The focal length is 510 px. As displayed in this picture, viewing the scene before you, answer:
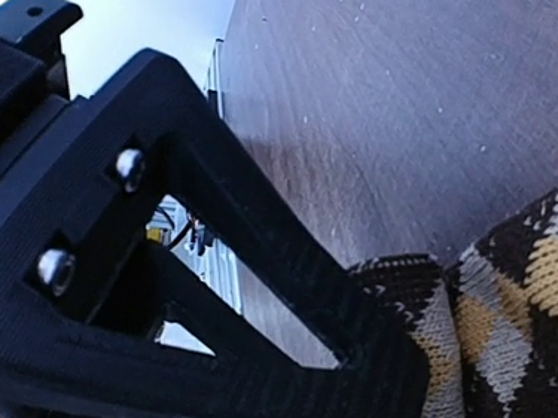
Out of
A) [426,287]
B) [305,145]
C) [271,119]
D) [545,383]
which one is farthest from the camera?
[271,119]

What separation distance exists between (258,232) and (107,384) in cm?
3.5

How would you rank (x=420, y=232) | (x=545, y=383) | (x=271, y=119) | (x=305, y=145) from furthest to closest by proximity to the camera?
(x=271, y=119), (x=305, y=145), (x=420, y=232), (x=545, y=383)

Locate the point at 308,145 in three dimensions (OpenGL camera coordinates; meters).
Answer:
(0.013, 0.027, -0.214)

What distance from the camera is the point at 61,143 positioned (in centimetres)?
6.9

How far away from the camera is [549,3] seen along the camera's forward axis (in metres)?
0.076

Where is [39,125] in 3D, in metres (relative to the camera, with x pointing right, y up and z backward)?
(-0.039, 0.013, -0.075)

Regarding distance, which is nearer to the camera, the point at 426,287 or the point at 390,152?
the point at 426,287

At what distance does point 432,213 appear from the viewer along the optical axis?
111 mm

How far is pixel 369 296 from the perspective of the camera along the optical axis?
0.288 feet

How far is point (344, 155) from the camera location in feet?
0.560

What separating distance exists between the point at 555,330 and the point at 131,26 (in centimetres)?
64.6

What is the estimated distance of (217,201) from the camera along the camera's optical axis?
0.275ft

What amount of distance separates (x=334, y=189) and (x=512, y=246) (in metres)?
0.103

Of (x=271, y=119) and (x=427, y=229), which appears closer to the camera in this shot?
(x=427, y=229)

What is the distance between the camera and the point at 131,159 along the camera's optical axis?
0.077 metres

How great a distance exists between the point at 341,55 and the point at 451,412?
13.9 cm

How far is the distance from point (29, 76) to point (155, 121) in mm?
23

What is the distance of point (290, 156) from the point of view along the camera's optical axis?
239 millimetres

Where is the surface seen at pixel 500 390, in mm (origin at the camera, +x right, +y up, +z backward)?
(37, -32, -77)

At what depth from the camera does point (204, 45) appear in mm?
646

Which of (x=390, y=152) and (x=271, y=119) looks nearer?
(x=390, y=152)
